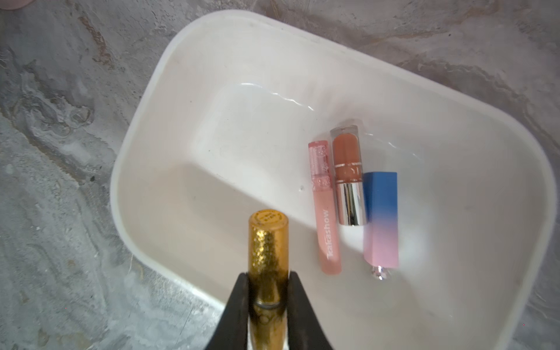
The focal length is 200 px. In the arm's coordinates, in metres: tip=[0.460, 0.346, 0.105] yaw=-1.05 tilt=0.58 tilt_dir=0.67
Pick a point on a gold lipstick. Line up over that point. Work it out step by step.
Gold lipstick: at (267, 274)
Going straight down, the gripper lands at: (270, 284)
Gap right in the image ~ 0.001 m
Gap up in the image ~ 0.010 m
Image right, in the arm's axes = (cos(yaw), sin(yaw)) = (cos(-1.05), sin(-1.05)) = (0.498, -0.867)
Image up, in the arm's axes = (-sin(yaw), cos(yaw)) = (0.867, 0.498)
Move = gap right * image right + gap up * image up = 0.001 * (0.498, -0.867) + 0.010 * (0.867, 0.498) = (0.009, 0.004) m
New position = tip + move = (0.460, 0.346) + (0.009, 0.004) = (0.469, 0.350) m
Length of the move = sqrt(0.009**2 + 0.004**2) = 0.010 m
Lined up before moving (within 0.02 m)? 0.010 < 0.02, so yes
